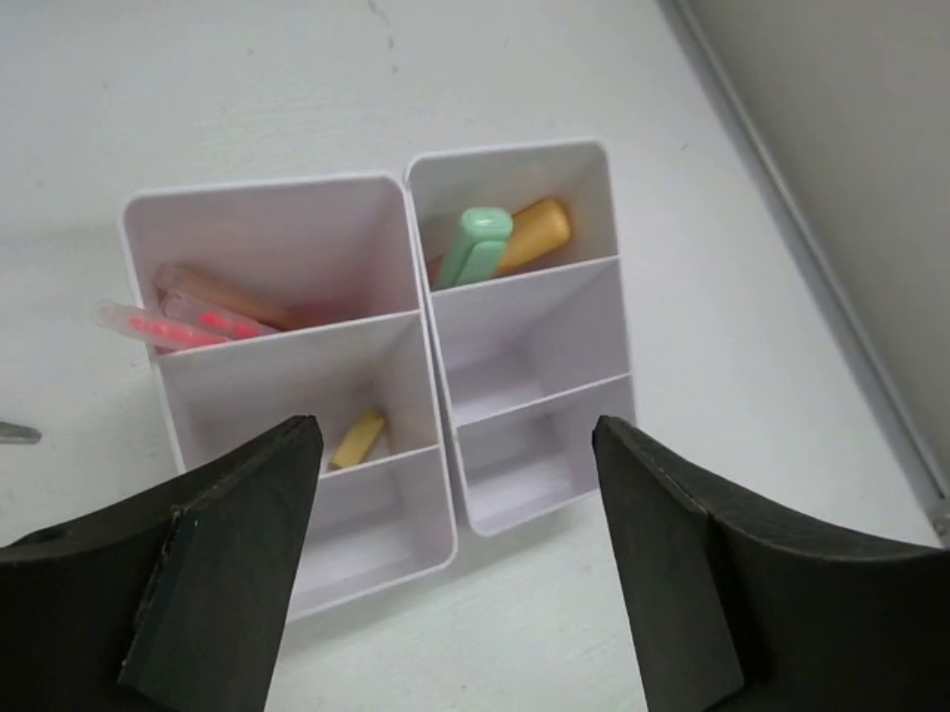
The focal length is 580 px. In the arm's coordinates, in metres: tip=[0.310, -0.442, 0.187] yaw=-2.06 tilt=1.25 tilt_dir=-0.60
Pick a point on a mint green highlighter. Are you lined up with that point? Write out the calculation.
Mint green highlighter: at (480, 244)
Spot straight below the gripper: (364, 502)
Offset right in the image ~ 0.025 m
Offset up in the image ~ 0.091 m
Image right, in the arm's axes = (cos(yaw), sin(yaw)) = (cos(-2.06), sin(-2.06)) = (-0.470, -0.883)
Image up, in the arm's axes = (-sin(yaw), cos(yaw)) = (0.883, -0.470)
Move = offset right * image right + offset up * image up = 0.025 * (-0.470, -0.883) + 0.091 * (0.883, -0.470) = (0.069, -0.065) m
Target = tip + move = (0.310, -0.442) + (0.069, -0.065) = (0.379, -0.507) m
Distance to move = sqrt(0.069**2 + (-0.065)**2) = 0.095 m
Lined up (within 0.02 m)? 0.095 >= 0.02, so no
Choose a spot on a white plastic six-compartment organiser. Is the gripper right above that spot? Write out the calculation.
White plastic six-compartment organiser: at (509, 364)
Spot straight below the gripper: (364, 502)
Offset right in the image ~ 0.082 m
Offset up in the image ~ 0.083 m
Image right, in the arm's axes = (cos(yaw), sin(yaw)) = (cos(-2.06), sin(-2.06)) = (-0.470, -0.883)
Image up, in the arm's axes = (-sin(yaw), cos(yaw)) = (0.883, -0.470)
Move = offset right * image right + offset up * image up = 0.082 * (-0.470, -0.883) + 0.083 * (0.883, -0.470) = (0.035, -0.111) m
Target = tip + move = (0.310, -0.442) + (0.035, -0.111) = (0.345, -0.553) m
Distance to move = sqrt(0.035**2 + (-0.111)**2) = 0.116 m
Lined up (within 0.02 m)? 0.116 >= 0.02, so no
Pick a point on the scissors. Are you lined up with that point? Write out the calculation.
Scissors: at (11, 433)
Spot straight below the gripper: (364, 502)
Offset right in the image ~ -0.164 m
Offset up in the image ~ 0.026 m
Image right, in the arm's axes = (cos(yaw), sin(yaw)) = (cos(-2.06), sin(-2.06)) = (-0.470, -0.883)
Image up, in the arm's axes = (-sin(yaw), cos(yaw)) = (0.883, -0.470)
Move = offset right * image right + offset up * image up = -0.164 * (-0.470, -0.883) + 0.026 * (0.883, -0.470) = (0.100, 0.133) m
Target = tip + move = (0.310, -0.442) + (0.100, 0.133) = (0.410, -0.309) m
Distance to move = sqrt(0.100**2 + 0.133**2) = 0.166 m
Lined up (within 0.02 m)? 0.166 >= 0.02, so no
